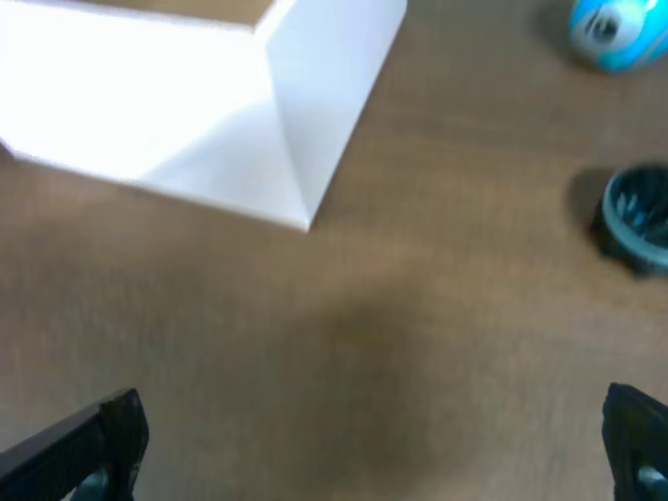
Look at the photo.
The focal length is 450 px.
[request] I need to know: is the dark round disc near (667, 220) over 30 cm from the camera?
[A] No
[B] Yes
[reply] A
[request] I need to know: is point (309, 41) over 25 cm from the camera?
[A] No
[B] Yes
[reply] A
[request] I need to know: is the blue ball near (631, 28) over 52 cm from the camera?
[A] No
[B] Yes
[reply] A
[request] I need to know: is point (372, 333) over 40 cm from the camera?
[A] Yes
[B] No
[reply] B
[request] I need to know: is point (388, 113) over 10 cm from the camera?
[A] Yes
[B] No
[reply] A
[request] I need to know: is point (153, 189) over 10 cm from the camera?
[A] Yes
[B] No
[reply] A
